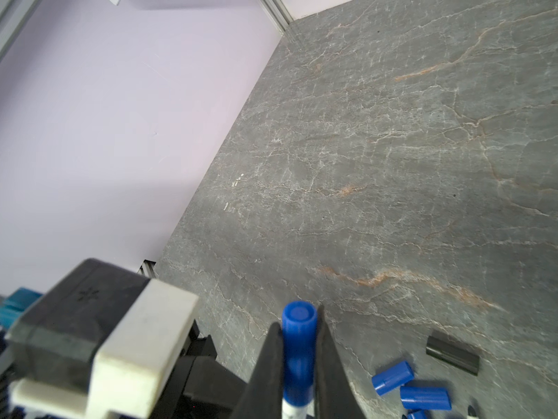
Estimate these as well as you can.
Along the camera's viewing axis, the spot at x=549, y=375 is 14.4 cm out.
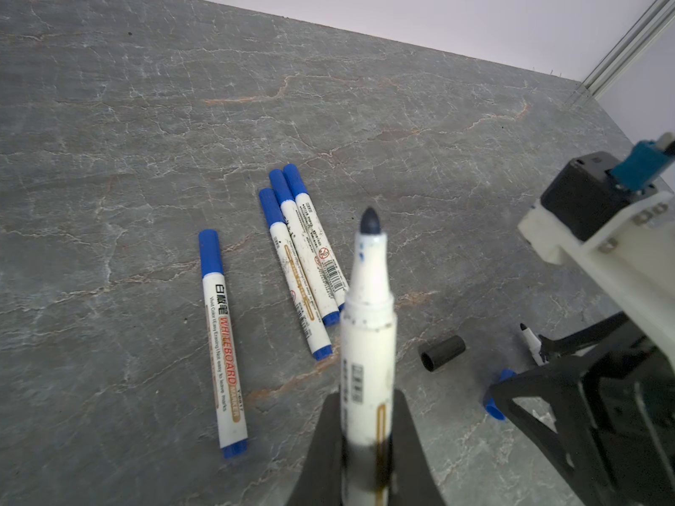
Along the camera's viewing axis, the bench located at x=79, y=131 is 24.9 cm out.
